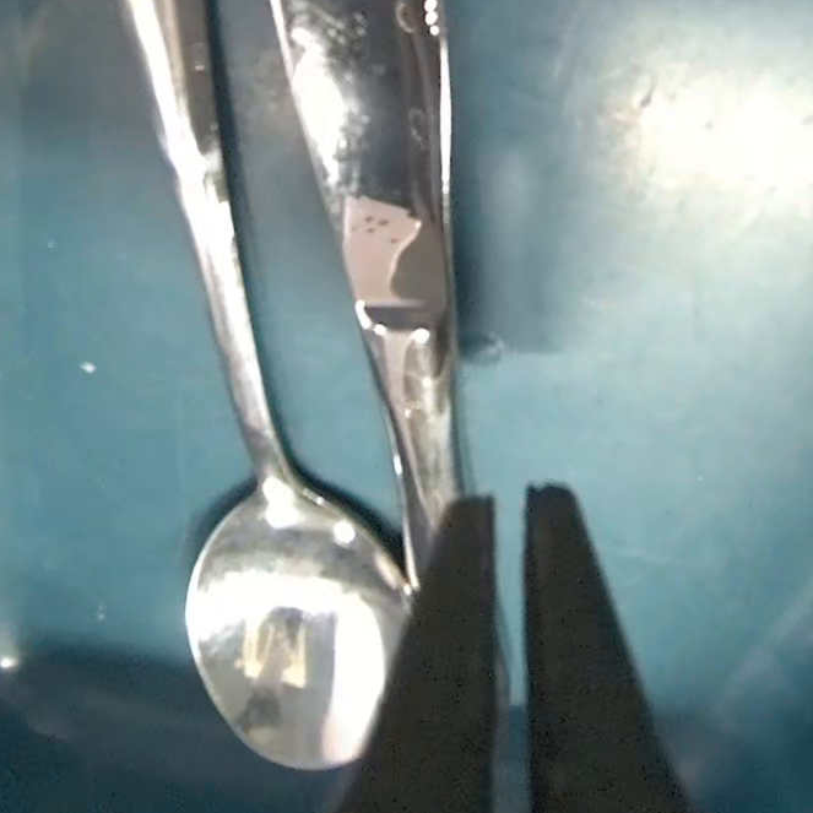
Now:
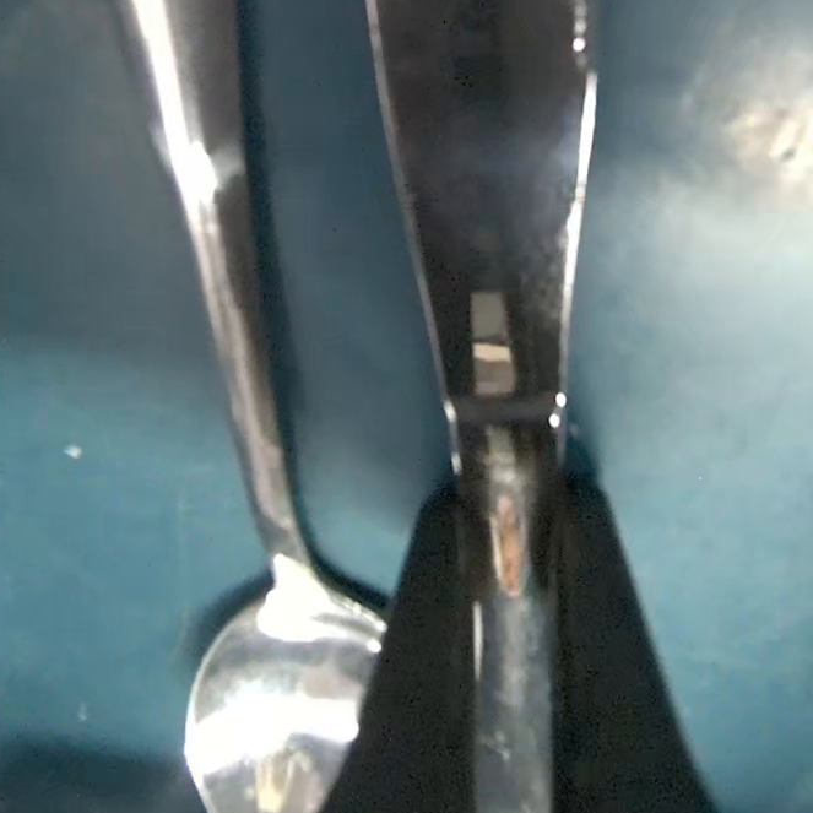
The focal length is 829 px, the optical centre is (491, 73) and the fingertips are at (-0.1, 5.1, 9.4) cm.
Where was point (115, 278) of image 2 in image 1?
[119, 220]
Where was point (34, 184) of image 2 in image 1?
[54, 140]
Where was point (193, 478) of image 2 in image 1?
[187, 392]
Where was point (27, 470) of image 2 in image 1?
[51, 385]
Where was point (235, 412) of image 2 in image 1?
[218, 331]
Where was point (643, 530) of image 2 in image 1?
[565, 435]
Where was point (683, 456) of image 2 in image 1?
[592, 367]
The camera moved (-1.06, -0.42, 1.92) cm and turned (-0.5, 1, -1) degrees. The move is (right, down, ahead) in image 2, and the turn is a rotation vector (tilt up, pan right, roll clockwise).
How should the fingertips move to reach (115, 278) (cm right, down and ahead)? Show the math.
Match in image 1: (119, 220)
Lens distortion: small
Corrected for the turn = (119, 220) rotated by (0.5, -1, 1) degrees = (100, 207)
Shift in y = 207 − 278 = -71 px
Pixels from centre = 207 − 73 = 134 px
Depth = (focal length × move down − pixels from centre × move ahead) ÷ shift = (829 × (-0.42) − 134 × 1.92) ÷ (-71) = (-348.18 − 257.28) ÷ (-71) = -605.46 ÷ (-71) = 8.5 cm
Right of the camera = (x − centre x) × depth ÷ focal length = (115 − 491) × 8.5 ÷ 829 = -3.9 cm
Down from the camera = (y − centre y) × depth ÷ focal length = (278 − 73) × 8.5 ÷ 829 = 2.1 cm
Offset = (right, down, depth) − fingertips = (-3.9, 2.1, 8.5) − (-0.1, 5.1, 9.4) = (-3.8, -3.0, -0.9) cm
Is that point where the fingertips would close? no
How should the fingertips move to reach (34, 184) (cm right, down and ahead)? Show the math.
Match in image 1: (54, 140)
Lens distortion: small
Corrected for the turn = (54, 140) rotated by (0.5, -1, 1) degrees = (35, 125)
Shift in y = 125 − 184 = -59 px
Pixels from centre = 125 − 73 = 52 px
Depth = (focal length × move down − pixels from centre × move ahead) ÷ shift = (829 × (-0.42) − 52 × 1.92) ÷ (-59) = (-348.18 − 99.84) ÷ (-59) = -448.02 ÷ (-59) = 7.6 cm
Right of the camera = (x − centre x) × depth ÷ focal length = (34 − 491) × 7.6 ÷ 829 = -4.2 cm
Down from the camera = (y − centre y) × depth ÷ focal length = (184 − 73) × 7.6 ÷ 829 = 1.0 cm
Offset = (right, down, depth) − fingertips = (-4.2, 1.0, 7.6) − (-0.1, 5.1, 9.4) = (-4.1, -4.1, -1.8) cm
Is that point where the fingertips would close? no
